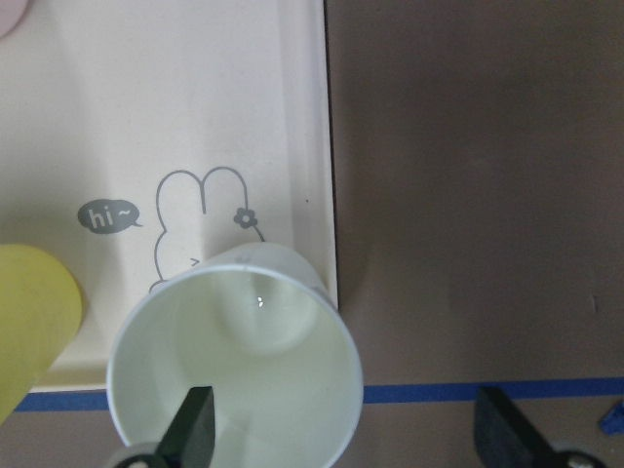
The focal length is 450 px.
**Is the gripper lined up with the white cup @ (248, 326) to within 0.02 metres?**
No.

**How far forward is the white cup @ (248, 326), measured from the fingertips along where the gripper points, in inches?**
2.4 inches.

